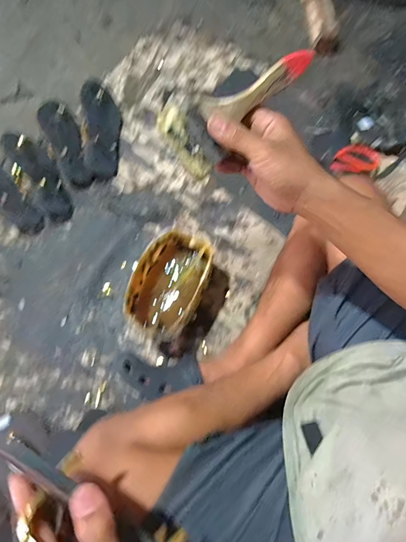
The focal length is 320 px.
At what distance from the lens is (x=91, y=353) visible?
62.4 cm

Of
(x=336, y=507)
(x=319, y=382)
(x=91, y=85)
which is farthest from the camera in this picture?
(x=91, y=85)

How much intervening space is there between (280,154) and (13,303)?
620 millimetres

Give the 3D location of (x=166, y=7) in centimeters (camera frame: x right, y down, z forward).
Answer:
(-10.4, -75.8, 90.8)

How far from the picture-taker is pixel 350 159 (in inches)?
27.52

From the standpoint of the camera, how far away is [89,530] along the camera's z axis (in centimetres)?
22.8

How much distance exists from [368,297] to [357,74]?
647 mm

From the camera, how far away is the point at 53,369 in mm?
617

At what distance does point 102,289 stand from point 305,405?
1.441 ft

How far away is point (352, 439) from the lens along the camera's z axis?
327 millimetres

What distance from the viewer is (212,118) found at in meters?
0.317

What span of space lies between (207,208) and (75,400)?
0.476m

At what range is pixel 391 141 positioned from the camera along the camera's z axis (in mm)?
692

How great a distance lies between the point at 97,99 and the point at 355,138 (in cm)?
60.1

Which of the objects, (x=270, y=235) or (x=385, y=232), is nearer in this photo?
(x=385, y=232)

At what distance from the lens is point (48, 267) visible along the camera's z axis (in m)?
0.678

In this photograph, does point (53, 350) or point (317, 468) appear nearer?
point (317, 468)

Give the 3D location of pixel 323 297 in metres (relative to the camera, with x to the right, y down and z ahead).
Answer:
(0.182, 0.041, 0.476)

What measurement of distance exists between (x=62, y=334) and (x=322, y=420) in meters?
0.495

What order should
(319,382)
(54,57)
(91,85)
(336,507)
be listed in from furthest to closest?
(54,57), (91,85), (319,382), (336,507)

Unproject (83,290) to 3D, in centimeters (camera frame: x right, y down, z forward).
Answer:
(-25.2, 4.1, 66.1)

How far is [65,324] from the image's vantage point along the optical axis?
637 mm

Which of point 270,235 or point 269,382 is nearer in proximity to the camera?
point 269,382
